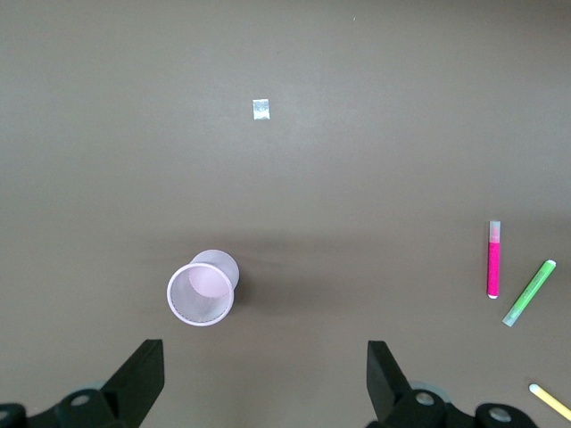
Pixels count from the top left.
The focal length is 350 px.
1. I'm aiming for the cup at x=201, y=287: left or right from here?
My answer: left.
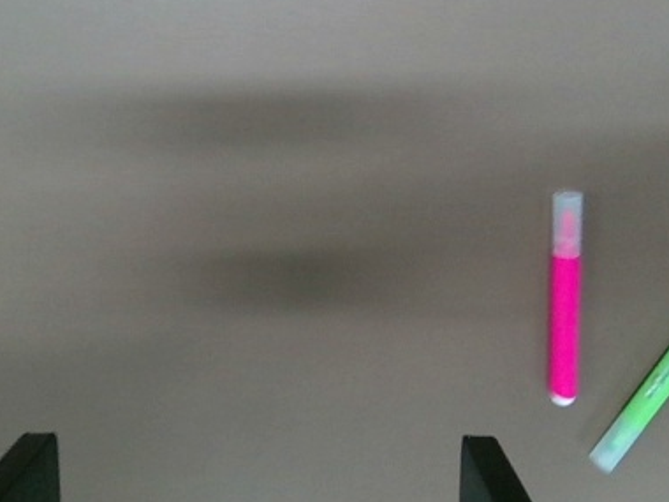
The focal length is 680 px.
2. I'm aiming for the pink marker at x=567, y=201: left or right from here?
My answer: right.
